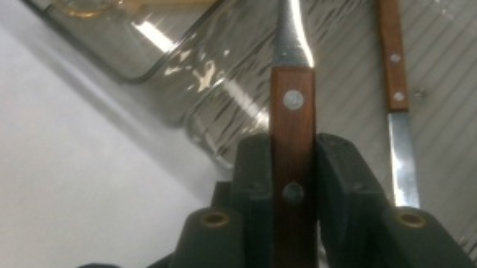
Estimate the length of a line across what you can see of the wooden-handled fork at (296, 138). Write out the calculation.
Real span ≈ 1.1 cm
Endpoints: (271, 138), (315, 138)
Span in the image = 315 − 271 = 44 px
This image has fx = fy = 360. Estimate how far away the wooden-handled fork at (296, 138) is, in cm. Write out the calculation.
Depth = focal length × real span / span in the image = 360 × 1.1 / 44 = 9.0 cm
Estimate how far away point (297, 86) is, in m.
0.09
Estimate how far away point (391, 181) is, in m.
0.22
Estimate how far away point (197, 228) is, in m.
0.07
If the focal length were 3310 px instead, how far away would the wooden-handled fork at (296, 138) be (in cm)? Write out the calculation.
Depth = focal length × real span / span in the image = 3310 × 1.1 / 44 = 82.8 cm
